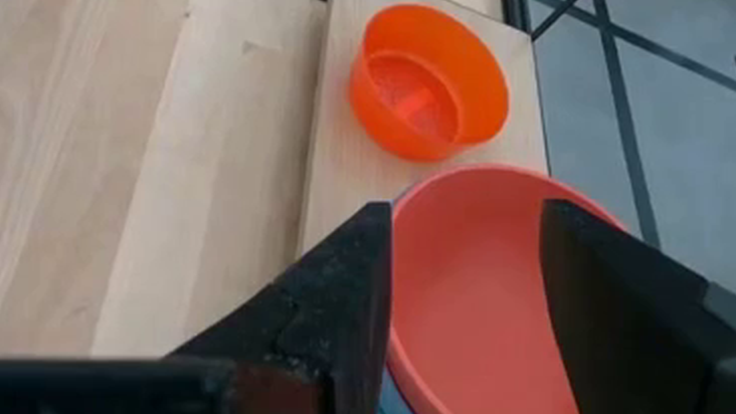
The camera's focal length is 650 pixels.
> Is the gap between the fingertips and the orange bowl seen at column 427, row 81 smaller than 90cm? Return a boolean.
True
